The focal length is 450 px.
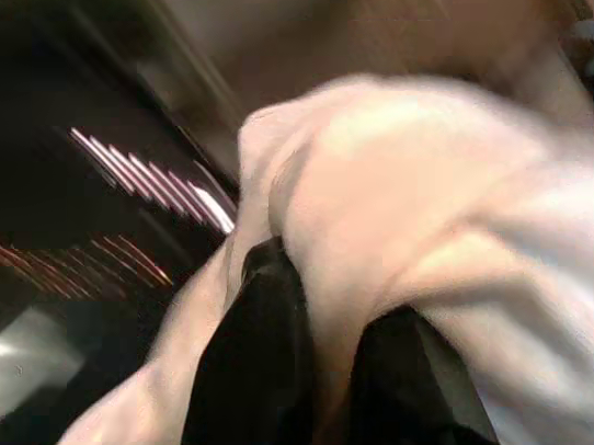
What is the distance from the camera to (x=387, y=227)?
6.8cm

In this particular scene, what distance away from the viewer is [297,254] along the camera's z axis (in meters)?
0.073

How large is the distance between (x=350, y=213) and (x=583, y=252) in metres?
0.033

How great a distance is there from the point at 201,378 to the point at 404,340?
0.029 m

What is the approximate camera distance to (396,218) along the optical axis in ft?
0.224

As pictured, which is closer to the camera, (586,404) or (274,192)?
(586,404)

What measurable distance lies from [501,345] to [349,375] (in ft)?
0.072

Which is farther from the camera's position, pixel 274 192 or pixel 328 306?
pixel 274 192

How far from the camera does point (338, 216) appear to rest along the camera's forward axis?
0.234 ft

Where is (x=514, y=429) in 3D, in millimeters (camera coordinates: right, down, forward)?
(33, 32, 70)

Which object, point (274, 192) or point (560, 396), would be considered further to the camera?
point (274, 192)

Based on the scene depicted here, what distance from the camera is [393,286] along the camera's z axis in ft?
0.214

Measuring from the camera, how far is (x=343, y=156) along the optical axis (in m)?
0.077

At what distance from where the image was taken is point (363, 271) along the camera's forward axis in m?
0.066

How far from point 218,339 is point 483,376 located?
0.125 feet

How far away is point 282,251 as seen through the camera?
0.077 meters

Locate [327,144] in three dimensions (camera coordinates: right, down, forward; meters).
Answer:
(0.005, -0.014, 0.079)

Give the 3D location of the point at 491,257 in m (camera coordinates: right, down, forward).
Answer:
(0.027, 0.005, 0.063)

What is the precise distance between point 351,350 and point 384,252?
1.5 cm

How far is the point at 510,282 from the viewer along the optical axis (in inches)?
2.43

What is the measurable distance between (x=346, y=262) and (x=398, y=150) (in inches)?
0.86
